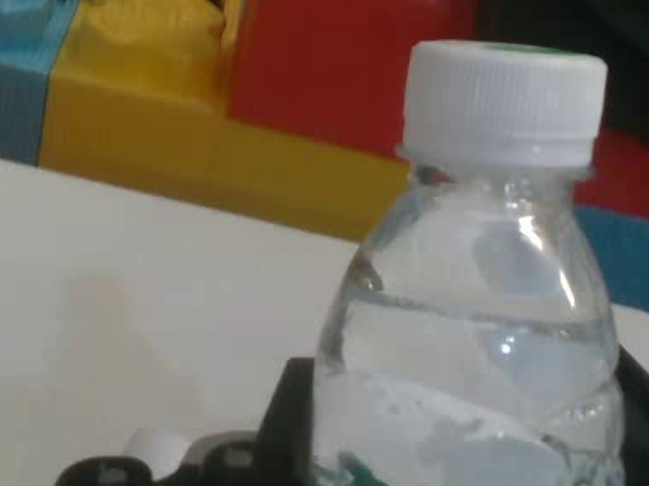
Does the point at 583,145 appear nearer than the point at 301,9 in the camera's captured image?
Yes

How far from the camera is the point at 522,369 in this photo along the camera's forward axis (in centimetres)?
15.0

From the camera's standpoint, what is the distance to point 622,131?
2.845 feet

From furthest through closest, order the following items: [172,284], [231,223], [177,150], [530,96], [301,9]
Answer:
1. [177,150]
2. [301,9]
3. [231,223]
4. [172,284]
5. [530,96]

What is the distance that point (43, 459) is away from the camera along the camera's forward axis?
1.421 ft

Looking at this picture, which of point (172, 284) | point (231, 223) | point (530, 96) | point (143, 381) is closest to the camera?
point (530, 96)

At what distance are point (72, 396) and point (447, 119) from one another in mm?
352

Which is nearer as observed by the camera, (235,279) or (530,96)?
(530,96)

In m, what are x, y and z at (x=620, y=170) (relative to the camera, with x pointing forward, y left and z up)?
(0.897, -0.252, 0.062)

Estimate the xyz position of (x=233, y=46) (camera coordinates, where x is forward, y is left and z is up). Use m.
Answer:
(0.908, 0.081, 0.175)

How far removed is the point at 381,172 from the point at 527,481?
748 mm

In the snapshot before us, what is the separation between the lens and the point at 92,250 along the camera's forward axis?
1.773 feet

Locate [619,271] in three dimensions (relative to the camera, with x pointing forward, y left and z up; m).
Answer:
(0.963, -0.268, -0.025)

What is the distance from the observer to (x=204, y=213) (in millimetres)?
592

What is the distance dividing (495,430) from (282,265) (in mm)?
432

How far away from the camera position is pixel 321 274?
58.3 centimetres

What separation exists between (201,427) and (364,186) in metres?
0.456

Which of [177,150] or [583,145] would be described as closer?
[583,145]

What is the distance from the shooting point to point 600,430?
6.07 inches

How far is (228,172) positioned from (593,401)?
74.8 cm

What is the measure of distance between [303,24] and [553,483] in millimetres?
695

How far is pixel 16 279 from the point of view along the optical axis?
508mm

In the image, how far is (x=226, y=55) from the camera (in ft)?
2.932
